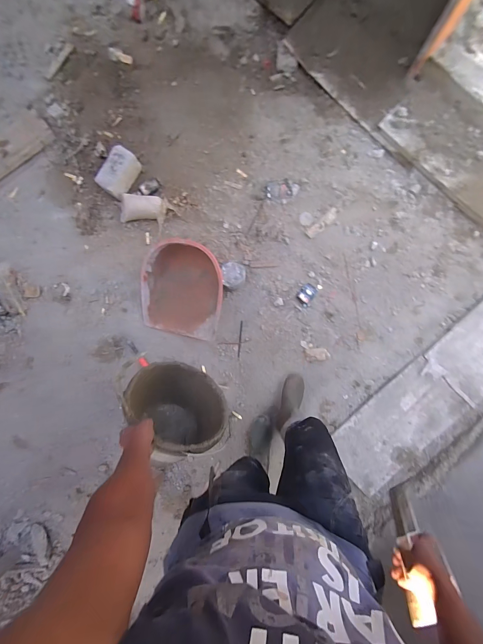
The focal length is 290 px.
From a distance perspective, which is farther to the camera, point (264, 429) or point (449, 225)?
point (449, 225)

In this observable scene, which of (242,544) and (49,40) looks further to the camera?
(49,40)

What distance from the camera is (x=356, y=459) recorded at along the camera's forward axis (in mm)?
1258

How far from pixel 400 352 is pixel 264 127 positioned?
126.9 centimetres

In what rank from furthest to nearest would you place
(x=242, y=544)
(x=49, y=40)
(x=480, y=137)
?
(x=49, y=40) → (x=480, y=137) → (x=242, y=544)

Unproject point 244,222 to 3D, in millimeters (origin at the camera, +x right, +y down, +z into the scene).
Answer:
(17, -479, 1444)

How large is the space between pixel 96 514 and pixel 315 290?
48.03 inches

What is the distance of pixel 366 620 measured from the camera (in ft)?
0.93

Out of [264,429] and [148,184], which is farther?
[148,184]

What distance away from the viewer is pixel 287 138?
1473 millimetres

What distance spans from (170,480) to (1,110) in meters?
2.09

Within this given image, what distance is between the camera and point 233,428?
1326mm

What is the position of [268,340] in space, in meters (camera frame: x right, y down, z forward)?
(0.129, 0.096, 1.365)

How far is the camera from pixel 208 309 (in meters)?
1.31

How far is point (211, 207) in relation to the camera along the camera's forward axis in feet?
4.79

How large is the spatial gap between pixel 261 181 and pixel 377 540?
1.70 metres

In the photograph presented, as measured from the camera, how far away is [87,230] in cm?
146.5

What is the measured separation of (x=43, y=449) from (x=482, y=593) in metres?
1.75

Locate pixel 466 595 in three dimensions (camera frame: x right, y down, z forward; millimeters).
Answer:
(663, 806, 801)

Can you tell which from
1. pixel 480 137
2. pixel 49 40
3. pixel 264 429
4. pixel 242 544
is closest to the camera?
pixel 242 544

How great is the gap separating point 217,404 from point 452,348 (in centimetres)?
110.7

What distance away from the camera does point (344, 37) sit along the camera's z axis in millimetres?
1415

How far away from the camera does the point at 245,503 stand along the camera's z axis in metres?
0.56
